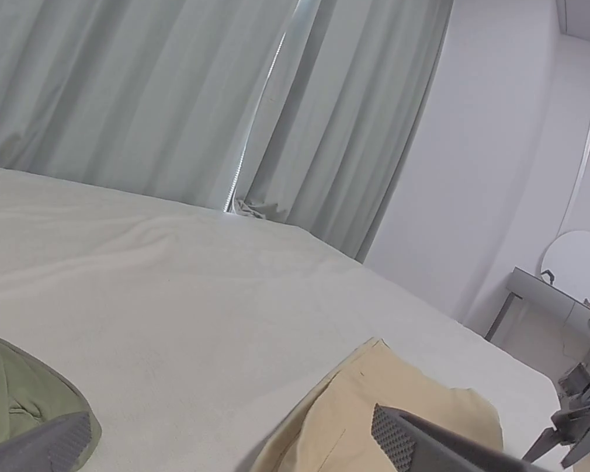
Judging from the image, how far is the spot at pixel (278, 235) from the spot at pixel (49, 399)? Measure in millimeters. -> 1193
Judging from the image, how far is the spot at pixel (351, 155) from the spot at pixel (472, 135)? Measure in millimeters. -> 1029
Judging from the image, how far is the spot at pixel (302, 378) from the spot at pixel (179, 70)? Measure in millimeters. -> 1107
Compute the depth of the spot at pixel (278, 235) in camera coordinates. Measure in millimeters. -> 1329
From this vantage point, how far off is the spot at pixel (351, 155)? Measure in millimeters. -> 1872
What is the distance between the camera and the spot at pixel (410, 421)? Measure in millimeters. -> 82
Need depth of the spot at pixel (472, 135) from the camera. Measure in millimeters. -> 2109
